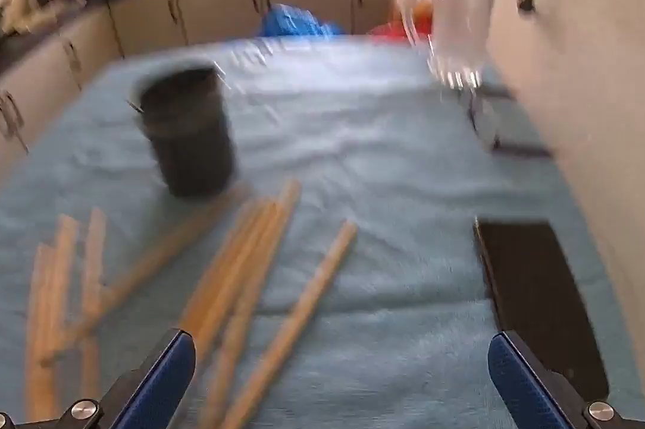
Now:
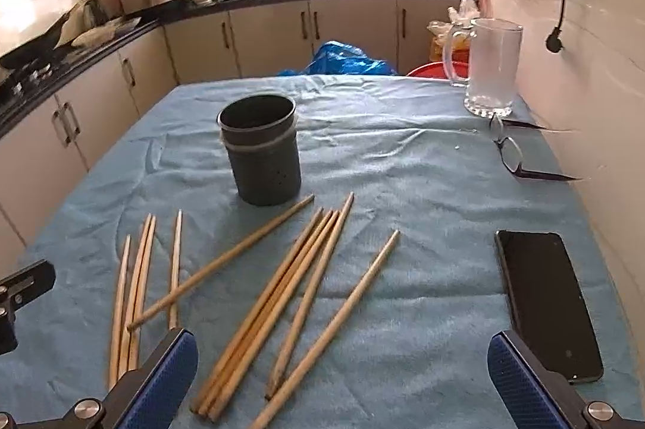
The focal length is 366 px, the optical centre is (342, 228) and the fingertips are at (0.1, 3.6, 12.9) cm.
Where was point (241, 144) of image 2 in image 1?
[162, 128]
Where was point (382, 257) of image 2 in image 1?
[334, 259]
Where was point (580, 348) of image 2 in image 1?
[580, 365]
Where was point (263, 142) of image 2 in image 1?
[185, 125]
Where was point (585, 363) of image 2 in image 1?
[587, 385]
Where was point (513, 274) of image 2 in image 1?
[498, 274]
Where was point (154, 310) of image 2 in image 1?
[71, 337]
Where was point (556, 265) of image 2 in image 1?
[547, 260]
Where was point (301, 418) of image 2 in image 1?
out of view
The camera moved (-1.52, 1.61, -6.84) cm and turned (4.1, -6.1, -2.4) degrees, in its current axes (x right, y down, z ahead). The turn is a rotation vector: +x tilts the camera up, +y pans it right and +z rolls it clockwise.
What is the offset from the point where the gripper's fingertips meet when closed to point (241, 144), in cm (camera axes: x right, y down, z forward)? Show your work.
Match in image 1: (162, 128)
Lens distortion: too large to triangulate
Depth by eye ~ 33.8 cm
Right of the camera ~ -9.8 cm
Down from the camera ~ -8.2 cm
Offset = (right, down, depth) - fingertips = (-9.8, -8.2, 33.8) - (0.1, 3.6, 12.9) = (-9.9, -11.8, 20.9) cm
Would closing now pinch that exact spot? no
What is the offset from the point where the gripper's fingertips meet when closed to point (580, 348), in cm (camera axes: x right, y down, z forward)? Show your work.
Match in image 1: (580, 365)
Lens distortion: too large to triangulate
Depth by eye ~ 23.9 cm
Right of the camera ~ 19.2 cm
Down from the camera ~ 9.7 cm
Offset = (right, down, depth) - fingertips = (19.2, 9.7, 23.9) - (0.1, 3.6, 12.9) = (19.1, 6.1, 11.0) cm
Would closing now pinch that exact spot? no
